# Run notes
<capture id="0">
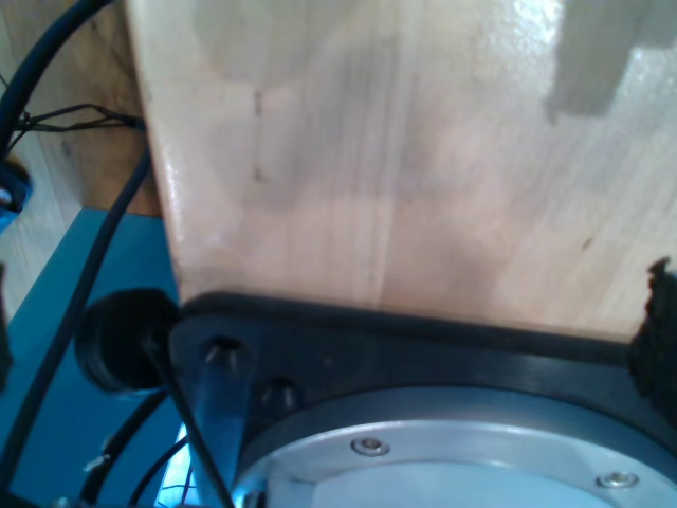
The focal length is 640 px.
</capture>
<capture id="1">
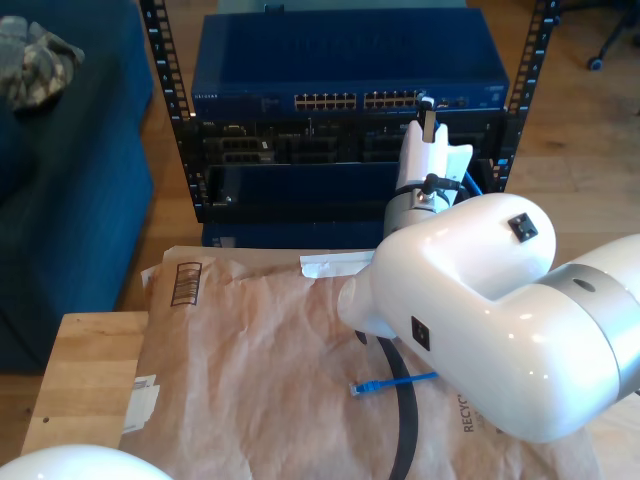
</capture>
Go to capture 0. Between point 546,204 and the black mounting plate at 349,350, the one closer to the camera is point 546,204.
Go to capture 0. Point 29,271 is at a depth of 148 cm.
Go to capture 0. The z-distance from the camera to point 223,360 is 14 cm.
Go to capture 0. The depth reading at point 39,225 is 139 cm.
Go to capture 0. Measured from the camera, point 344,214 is 11 cm away.
